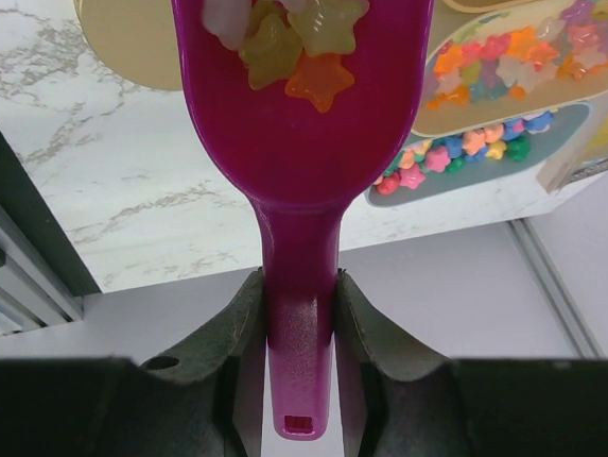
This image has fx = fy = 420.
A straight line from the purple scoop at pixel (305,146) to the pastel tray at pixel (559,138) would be 35.0 centimeters long.
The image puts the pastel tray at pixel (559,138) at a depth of 36.4 centimeters.
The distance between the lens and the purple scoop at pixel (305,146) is 10.6 centimeters.
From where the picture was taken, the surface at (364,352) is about 7.7 centimeters away.
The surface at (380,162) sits 10.6 centimeters from the camera.
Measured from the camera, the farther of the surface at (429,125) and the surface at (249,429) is the surface at (429,125).
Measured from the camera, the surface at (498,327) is 66.5 centimeters away.
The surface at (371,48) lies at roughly 9.8 centimeters from the camera.
